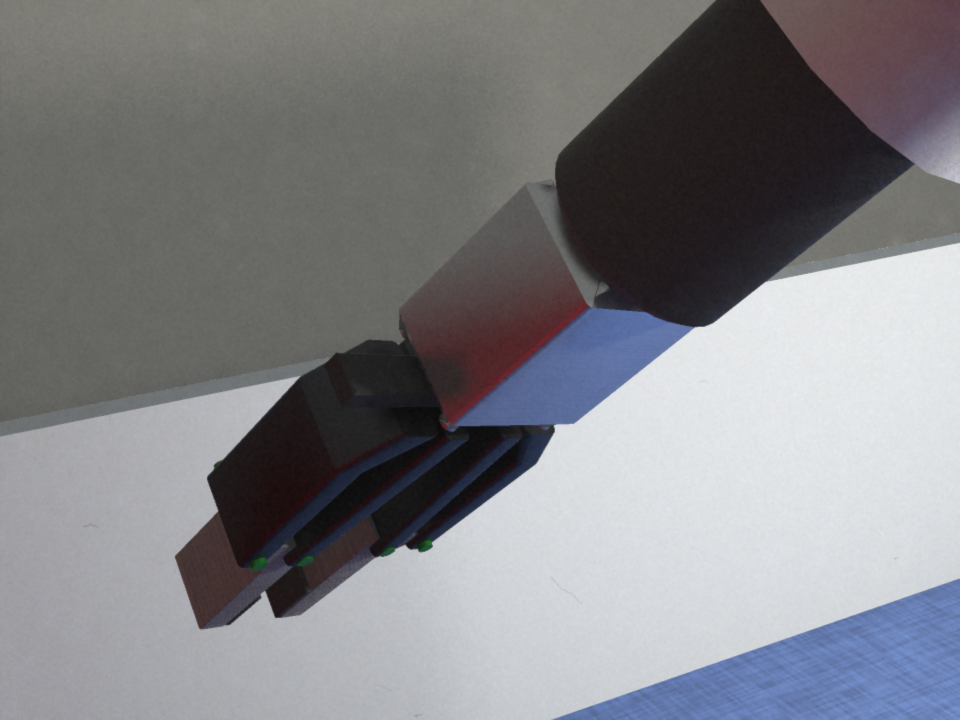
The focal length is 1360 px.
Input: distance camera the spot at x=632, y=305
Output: 294 mm or so.
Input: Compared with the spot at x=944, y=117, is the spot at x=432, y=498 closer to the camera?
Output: nope
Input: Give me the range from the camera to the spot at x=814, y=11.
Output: The depth is 237 mm.
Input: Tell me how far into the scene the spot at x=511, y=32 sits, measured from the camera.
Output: It's 2490 mm away.
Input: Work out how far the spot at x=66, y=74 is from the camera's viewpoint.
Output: Looks like 2260 mm.
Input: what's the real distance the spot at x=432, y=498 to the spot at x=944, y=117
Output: About 171 mm.
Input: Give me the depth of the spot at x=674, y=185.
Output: The camera is 268 mm from the spot at x=674, y=185.
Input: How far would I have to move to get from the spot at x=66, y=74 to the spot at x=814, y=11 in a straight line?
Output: It comes to 2196 mm.
